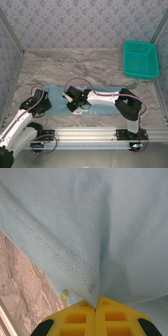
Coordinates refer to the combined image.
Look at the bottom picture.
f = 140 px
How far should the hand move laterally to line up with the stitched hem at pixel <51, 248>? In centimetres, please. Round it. 3 centimeters to the left, roughly.
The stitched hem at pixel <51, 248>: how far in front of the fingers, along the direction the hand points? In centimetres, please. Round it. Roughly 1 centimeter ahead of the tips.
